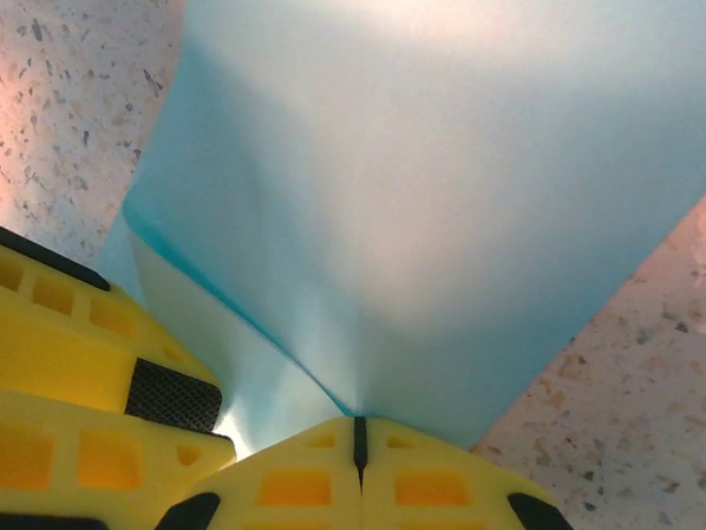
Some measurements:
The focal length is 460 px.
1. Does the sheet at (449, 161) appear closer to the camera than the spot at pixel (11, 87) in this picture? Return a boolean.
True
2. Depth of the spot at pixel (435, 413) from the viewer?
9 centimetres.
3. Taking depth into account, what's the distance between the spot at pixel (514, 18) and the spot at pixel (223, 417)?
10 centimetres.
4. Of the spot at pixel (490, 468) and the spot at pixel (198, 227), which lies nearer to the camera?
The spot at pixel (490, 468).
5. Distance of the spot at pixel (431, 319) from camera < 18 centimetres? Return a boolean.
True
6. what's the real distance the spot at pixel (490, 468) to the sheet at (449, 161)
5 centimetres.
